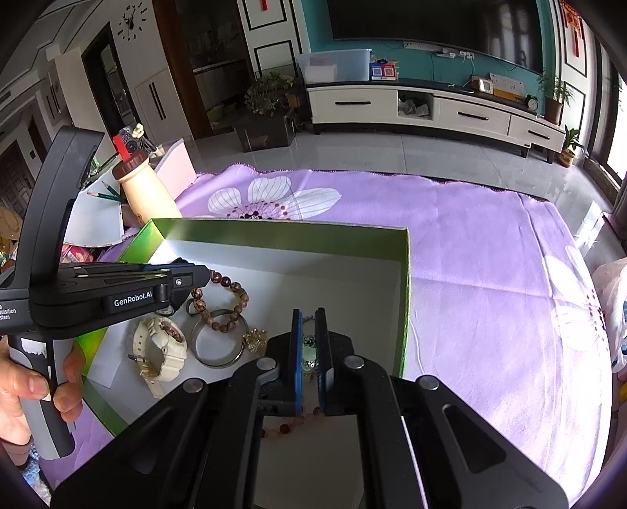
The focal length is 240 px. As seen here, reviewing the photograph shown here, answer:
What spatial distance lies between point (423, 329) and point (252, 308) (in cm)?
15.8

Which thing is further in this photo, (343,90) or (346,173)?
(343,90)

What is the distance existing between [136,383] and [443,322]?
0.309 metres

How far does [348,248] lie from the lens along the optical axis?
7.58 inches

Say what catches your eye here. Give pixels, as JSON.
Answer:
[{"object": "bead bracelet", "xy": [225, 304]}, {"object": "bangle", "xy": [220, 345]}]

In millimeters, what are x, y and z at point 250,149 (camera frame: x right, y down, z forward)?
(-434, -771, 1613)

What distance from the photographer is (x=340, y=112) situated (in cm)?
144.4

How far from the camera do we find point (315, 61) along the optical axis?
120.4 cm

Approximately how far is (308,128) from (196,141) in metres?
1.401

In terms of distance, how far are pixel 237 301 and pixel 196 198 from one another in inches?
10.30

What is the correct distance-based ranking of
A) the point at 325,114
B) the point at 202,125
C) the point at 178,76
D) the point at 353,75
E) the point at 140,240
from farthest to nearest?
1. the point at 202,125
2. the point at 178,76
3. the point at 325,114
4. the point at 353,75
5. the point at 140,240

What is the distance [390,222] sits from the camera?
27.7 centimetres

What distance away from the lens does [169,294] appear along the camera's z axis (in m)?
0.129

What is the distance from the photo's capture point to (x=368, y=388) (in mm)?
66

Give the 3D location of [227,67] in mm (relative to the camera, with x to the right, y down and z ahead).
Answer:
(-1129, -2572, 2419)

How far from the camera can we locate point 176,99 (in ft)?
6.041

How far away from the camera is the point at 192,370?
0.609 feet

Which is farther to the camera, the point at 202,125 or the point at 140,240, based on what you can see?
the point at 202,125
